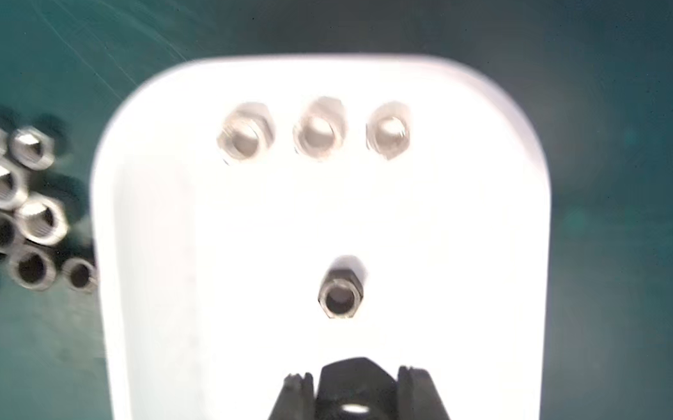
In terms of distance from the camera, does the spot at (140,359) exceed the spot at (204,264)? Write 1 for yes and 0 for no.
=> 0
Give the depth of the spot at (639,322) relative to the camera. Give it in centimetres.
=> 23.3
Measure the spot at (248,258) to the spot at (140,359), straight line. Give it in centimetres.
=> 6.5
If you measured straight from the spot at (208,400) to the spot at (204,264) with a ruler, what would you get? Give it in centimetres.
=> 7.2
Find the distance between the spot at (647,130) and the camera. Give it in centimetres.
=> 21.1
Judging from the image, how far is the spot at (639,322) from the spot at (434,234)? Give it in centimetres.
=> 11.9
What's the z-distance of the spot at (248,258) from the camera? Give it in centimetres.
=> 22.7
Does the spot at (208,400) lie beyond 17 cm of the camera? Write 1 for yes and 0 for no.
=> 1
